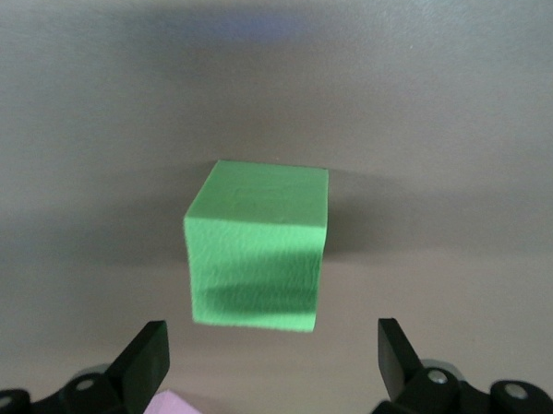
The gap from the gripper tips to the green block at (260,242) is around 4.2 cm.
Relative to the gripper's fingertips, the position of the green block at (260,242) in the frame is higher.
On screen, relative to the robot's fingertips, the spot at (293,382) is lower.
